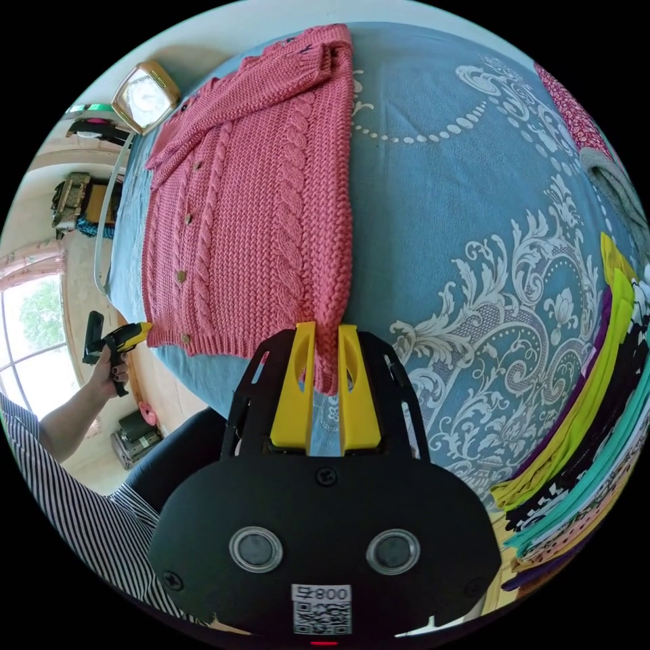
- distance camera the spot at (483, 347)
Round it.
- 16 centimetres
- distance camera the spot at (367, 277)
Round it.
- 19 centimetres
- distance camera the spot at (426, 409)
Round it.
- 19 centimetres
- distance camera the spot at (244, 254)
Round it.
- 23 centimetres
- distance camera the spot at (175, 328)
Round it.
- 33 centimetres
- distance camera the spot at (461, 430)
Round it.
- 18 centimetres
